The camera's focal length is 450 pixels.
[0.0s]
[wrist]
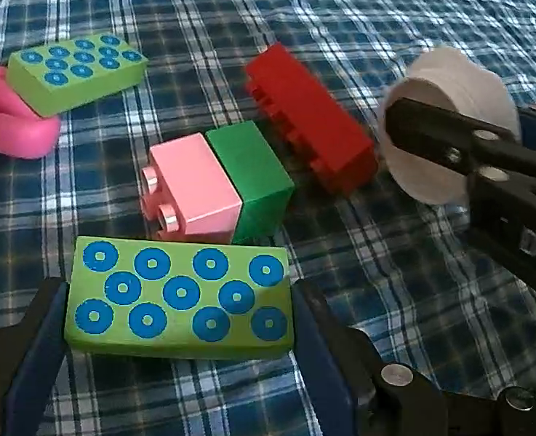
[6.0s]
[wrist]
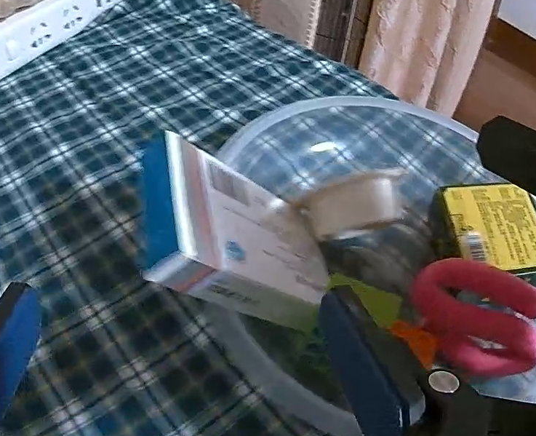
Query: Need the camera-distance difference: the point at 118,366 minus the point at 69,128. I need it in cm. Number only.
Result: -9.9
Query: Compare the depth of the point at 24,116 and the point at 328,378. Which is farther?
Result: point at 24,116
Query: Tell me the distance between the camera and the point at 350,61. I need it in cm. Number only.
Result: 71.3
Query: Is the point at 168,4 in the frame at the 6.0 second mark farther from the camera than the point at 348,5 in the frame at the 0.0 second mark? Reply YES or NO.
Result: YES
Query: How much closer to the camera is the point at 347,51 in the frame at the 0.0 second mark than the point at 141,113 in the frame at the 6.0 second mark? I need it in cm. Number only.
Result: 6.2
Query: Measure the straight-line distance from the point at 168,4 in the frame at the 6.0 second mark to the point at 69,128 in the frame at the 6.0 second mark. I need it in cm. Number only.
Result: 21.5
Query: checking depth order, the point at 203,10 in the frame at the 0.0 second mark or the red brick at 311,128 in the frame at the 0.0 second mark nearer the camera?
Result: red brick at 311,128 in the frame at the 0.0 second mark
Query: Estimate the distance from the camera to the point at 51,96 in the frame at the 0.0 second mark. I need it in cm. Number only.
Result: 15.0
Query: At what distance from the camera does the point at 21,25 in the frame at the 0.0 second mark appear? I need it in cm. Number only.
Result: 20.9
